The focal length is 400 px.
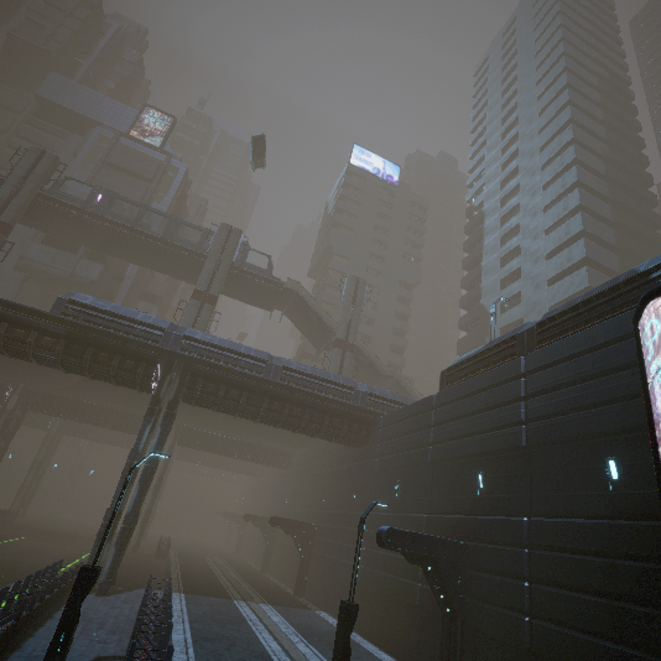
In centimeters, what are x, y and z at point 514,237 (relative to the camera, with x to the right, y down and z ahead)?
(2006, -1005, 4280)

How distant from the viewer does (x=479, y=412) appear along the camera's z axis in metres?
16.7

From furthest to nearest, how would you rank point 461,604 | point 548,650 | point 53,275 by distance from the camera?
point 53,275
point 461,604
point 548,650

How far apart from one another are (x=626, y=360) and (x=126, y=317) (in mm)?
23154

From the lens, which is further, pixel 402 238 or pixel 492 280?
pixel 402 238

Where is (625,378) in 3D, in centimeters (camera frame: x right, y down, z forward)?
(852, 139, 1096)

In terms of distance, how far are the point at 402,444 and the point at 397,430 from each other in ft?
4.15

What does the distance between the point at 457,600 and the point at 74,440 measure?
71165mm

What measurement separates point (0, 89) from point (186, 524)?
250 feet

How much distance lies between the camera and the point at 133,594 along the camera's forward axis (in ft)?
64.7

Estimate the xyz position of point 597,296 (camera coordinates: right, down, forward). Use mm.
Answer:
(9283, -1154, 13413)

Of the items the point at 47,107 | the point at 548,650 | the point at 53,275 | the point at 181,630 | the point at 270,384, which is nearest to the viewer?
the point at 548,650

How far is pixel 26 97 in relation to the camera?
67.0 meters

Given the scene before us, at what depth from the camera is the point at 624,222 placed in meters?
36.9

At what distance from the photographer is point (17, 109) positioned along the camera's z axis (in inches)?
2585

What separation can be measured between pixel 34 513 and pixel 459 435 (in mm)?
69641

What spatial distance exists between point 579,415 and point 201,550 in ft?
169

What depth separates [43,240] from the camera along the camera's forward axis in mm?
45403

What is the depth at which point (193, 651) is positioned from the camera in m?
13.1

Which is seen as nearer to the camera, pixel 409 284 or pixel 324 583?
pixel 324 583

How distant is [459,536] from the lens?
1503 centimetres

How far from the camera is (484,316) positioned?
42914 mm

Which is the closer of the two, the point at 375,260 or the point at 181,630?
the point at 181,630
